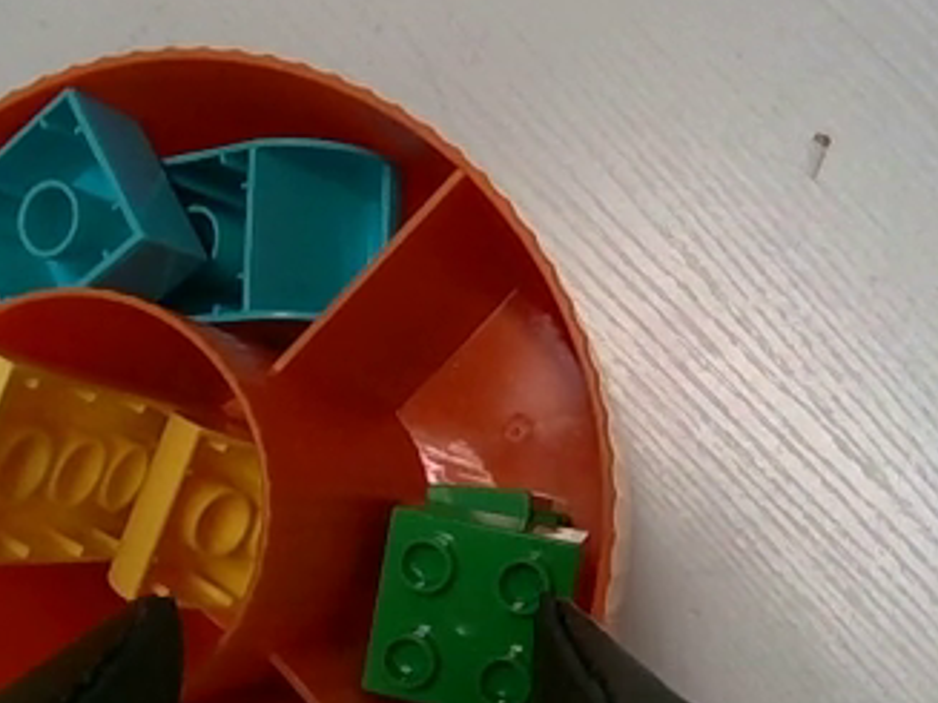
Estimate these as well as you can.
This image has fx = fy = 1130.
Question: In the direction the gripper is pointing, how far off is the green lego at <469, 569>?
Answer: The green lego at <469, 569>: 13 mm.

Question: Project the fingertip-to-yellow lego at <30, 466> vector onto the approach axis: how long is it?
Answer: Close to 25 mm.

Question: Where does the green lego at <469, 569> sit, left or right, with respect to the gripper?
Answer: The green lego at <469, 569>? right.

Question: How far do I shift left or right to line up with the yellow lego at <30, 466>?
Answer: Roughly 48 mm to the left for the yellow lego at <30, 466>.

